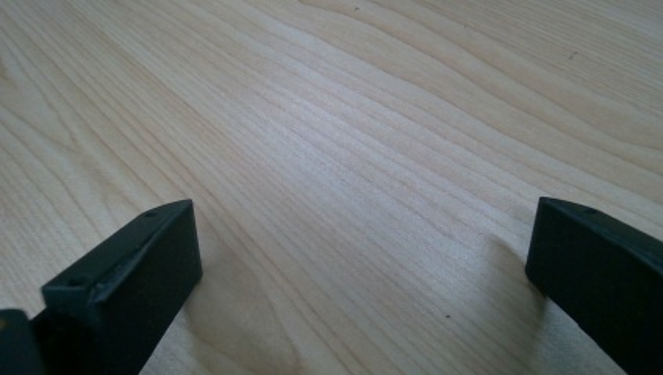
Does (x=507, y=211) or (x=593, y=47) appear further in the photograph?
(x=593, y=47)

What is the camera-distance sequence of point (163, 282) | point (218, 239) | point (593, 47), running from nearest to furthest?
1. point (163, 282)
2. point (218, 239)
3. point (593, 47)

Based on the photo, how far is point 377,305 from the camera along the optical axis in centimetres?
6.3

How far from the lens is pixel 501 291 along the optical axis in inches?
2.50

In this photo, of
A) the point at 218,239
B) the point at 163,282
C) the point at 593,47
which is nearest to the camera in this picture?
the point at 163,282

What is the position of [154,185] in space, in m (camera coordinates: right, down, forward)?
(-0.039, 0.000, 0.075)

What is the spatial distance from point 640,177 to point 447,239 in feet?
0.152

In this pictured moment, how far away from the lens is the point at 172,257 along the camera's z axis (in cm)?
5.1

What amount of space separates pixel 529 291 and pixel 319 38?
0.261 ft

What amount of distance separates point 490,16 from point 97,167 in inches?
4.35

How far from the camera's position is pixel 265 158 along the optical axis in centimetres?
7.7

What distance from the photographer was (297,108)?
83 mm

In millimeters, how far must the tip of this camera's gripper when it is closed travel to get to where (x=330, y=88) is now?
42

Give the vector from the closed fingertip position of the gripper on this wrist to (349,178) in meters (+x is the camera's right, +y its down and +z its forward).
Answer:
(-0.005, -0.008, -0.038)

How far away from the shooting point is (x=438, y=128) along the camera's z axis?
0.080 metres

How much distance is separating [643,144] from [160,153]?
0.111 meters

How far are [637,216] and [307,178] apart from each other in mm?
69

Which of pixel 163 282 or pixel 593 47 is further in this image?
pixel 593 47

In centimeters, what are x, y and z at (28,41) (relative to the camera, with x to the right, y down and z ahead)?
(-8.5, -4.1, 9.5)

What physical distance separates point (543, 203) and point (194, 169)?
0.227 feet

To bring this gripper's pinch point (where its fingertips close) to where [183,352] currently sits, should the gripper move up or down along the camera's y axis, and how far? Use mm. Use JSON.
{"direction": "down", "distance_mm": 23}

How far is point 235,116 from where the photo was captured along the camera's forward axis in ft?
0.272

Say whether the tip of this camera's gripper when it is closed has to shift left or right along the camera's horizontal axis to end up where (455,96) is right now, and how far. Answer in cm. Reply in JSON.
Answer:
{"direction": "right", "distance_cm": 2.2}

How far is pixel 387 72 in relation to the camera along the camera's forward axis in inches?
3.48

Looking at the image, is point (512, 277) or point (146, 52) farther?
point (146, 52)

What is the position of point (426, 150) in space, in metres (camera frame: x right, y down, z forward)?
(0.022, -0.008, 0.078)

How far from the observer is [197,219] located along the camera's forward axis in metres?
0.071
